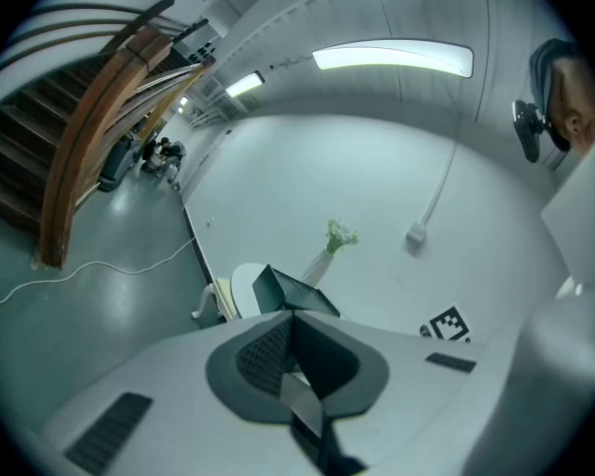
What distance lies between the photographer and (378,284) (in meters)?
0.71

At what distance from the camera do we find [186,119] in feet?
10.90

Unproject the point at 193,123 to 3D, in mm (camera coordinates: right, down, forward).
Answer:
(-3308, -3697, 3527)

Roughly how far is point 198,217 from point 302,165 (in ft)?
5.26

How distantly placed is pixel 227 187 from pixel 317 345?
2.00 metres

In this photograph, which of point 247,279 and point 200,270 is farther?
point 200,270

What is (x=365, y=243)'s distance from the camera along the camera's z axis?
814 mm

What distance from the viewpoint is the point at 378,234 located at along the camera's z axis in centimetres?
79.3

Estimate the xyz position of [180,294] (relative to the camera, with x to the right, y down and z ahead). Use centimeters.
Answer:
(-93.9, 45.6, 98.2)

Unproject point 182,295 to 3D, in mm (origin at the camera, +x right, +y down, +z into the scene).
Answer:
(-928, 466, 992)

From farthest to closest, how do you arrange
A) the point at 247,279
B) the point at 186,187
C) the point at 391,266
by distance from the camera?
the point at 186,187 > the point at 391,266 > the point at 247,279

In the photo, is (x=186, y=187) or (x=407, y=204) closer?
(x=407, y=204)

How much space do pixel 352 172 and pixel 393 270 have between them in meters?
0.70

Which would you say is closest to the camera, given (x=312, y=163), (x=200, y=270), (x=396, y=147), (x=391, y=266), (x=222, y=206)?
(x=391, y=266)

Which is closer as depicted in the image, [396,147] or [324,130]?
[396,147]

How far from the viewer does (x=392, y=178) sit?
0.85 m

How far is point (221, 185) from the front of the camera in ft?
6.04

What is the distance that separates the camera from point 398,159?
2.823ft

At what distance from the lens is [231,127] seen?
2679 mm

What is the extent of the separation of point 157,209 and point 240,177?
4.455 feet

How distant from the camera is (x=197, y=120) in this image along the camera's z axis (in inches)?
135.64

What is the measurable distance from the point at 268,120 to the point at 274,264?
2.18 meters

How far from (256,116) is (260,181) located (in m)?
1.85
